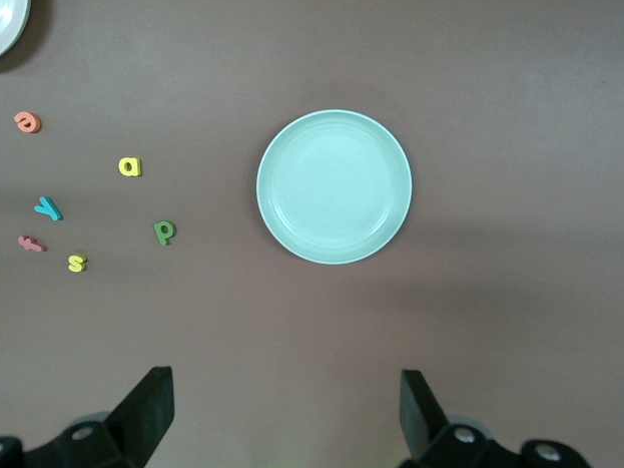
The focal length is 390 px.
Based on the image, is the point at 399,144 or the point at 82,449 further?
the point at 399,144

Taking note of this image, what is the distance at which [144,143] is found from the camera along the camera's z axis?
1.680ft

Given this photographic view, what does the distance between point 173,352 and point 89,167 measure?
292 millimetres

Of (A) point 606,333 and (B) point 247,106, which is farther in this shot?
(A) point 606,333

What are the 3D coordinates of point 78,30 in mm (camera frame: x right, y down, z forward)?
(-288, -251, 478)

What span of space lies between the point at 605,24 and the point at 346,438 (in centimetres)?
68.0

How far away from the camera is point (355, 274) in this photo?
55.2 cm

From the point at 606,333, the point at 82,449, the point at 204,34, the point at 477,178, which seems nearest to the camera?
the point at 82,449

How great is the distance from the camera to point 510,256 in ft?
1.776

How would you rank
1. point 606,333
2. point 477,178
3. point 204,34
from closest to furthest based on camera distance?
point 204,34 → point 477,178 → point 606,333

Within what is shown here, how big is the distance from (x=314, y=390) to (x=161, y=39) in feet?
1.755

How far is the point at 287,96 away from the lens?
49.4 centimetres

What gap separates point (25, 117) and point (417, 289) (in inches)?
22.44

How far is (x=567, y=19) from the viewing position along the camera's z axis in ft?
1.530

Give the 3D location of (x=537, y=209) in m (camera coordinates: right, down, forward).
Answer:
(0.309, -0.033, 0.524)

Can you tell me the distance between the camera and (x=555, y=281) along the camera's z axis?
0.549 m

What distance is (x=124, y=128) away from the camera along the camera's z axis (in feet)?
1.665

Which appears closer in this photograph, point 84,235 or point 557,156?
point 557,156

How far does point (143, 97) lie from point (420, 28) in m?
0.357

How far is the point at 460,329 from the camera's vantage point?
1.872ft

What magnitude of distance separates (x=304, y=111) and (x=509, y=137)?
0.881 feet

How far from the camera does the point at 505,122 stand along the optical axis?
497mm

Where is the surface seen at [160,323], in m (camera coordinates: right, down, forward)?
(-0.226, 0.133, 0.579)
